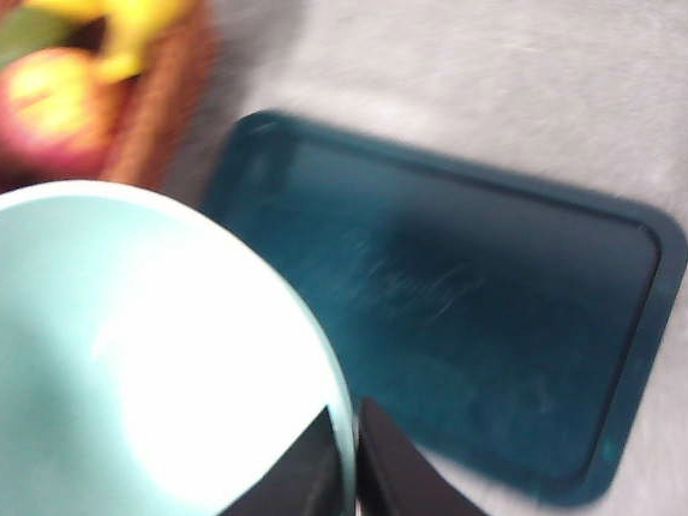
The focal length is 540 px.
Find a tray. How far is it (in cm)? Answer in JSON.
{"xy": [458, 301], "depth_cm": 29.4}
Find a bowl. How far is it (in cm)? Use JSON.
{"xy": [123, 385], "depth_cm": 17.1}
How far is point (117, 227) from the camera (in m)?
0.136
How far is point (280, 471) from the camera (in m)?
0.089
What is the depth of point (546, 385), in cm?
27.4
